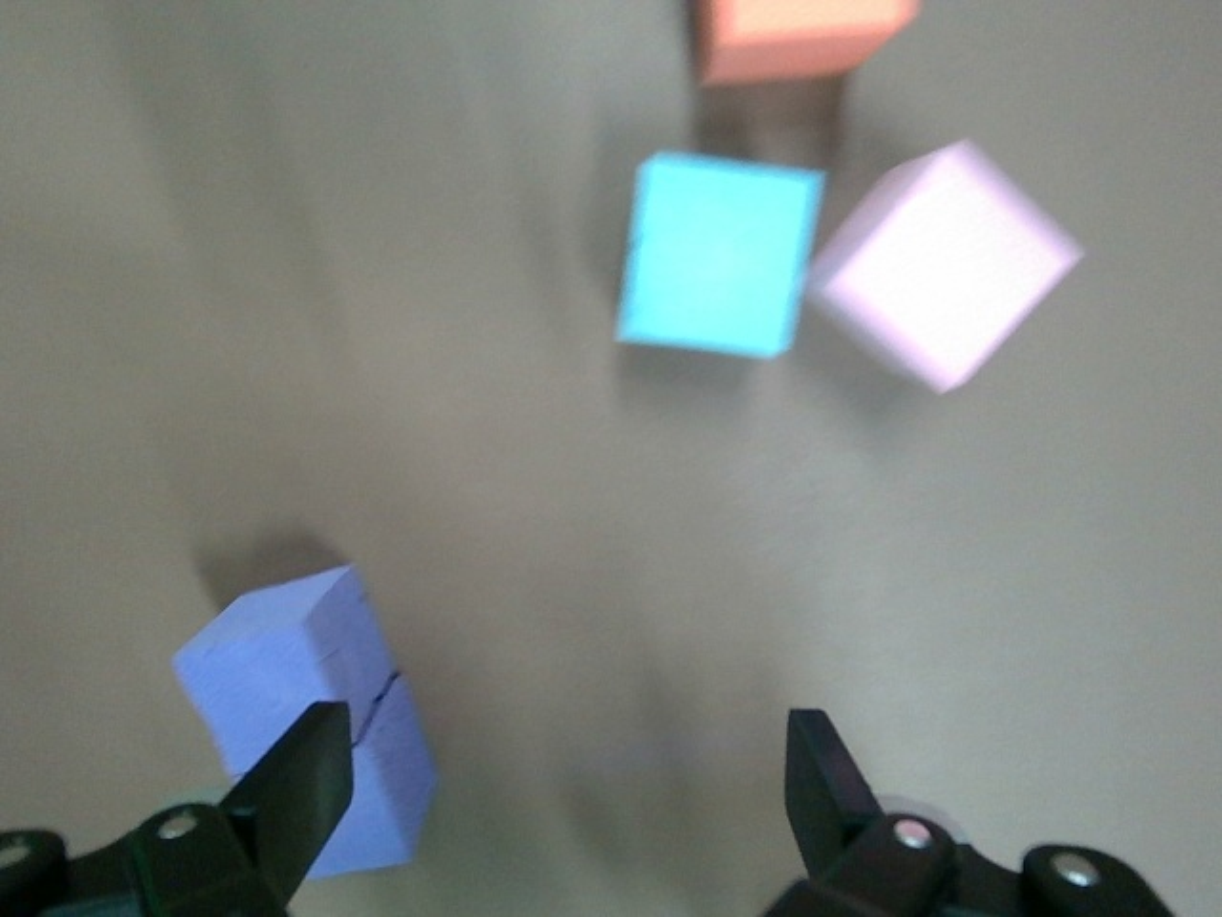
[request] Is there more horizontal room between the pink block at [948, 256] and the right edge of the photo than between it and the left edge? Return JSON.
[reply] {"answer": "no"}
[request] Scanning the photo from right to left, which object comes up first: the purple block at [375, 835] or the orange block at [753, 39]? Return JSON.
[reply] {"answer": "the orange block"}
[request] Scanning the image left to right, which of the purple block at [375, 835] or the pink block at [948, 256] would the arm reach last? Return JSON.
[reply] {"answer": "the pink block"}
